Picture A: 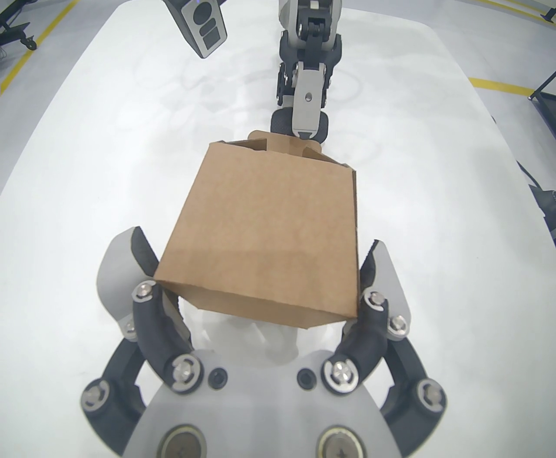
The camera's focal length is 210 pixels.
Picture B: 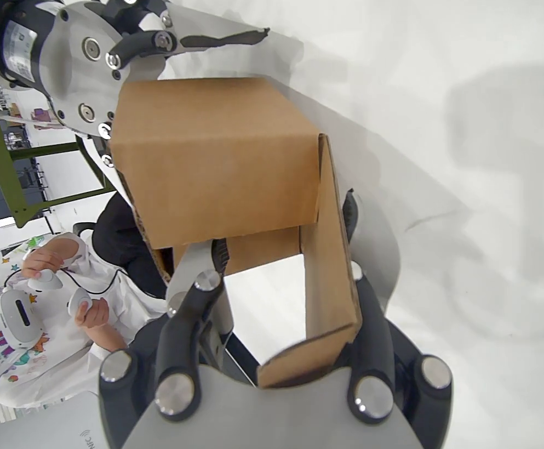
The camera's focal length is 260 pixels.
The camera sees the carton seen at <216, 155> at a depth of 9.8 cm.
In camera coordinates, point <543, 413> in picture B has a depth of 12.2 cm.
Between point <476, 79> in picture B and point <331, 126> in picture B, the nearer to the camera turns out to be point <476, 79> in picture B.
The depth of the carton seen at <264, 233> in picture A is 9.6 cm.
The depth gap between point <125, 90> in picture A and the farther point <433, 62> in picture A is 6.7 cm.
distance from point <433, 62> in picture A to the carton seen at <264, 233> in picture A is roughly 45.0 cm
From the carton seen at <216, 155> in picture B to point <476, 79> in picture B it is 11.2 cm.
